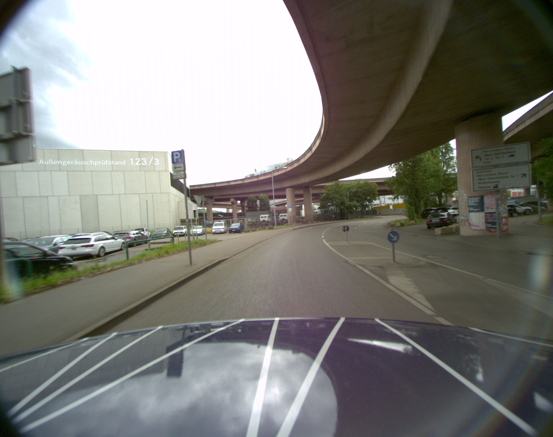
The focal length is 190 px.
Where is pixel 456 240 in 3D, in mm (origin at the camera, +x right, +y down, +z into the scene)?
(10446, 1165, 11345)

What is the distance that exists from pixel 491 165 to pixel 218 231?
29229 mm

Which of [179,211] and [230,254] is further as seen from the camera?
[179,211]

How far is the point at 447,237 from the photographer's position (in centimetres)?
1286

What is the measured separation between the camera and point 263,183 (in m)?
52.6

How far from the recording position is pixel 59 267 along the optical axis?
6044 mm

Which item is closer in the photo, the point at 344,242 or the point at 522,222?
the point at 344,242

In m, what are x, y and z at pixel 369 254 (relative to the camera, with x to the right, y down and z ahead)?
(4.02, 1.47, 8.48)

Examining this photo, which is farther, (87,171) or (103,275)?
(87,171)

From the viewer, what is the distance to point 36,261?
228 inches

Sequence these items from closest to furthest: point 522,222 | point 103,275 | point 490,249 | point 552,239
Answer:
point 103,275 < point 490,249 < point 552,239 < point 522,222

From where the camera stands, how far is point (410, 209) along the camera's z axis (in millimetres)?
27425

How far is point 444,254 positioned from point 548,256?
2.88 meters

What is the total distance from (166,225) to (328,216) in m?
42.7

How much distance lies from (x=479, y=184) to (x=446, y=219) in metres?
7.51

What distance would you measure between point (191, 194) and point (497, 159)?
7222 cm

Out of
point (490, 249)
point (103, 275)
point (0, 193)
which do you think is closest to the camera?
point (103, 275)

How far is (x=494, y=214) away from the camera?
10.9m

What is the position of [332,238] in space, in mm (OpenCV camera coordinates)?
(4240, 1392, 15140)

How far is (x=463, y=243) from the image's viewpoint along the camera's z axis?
10.5m

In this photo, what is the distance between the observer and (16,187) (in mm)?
32758

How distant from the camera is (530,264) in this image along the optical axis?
6.09 metres

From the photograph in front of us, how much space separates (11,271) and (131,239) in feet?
42.6
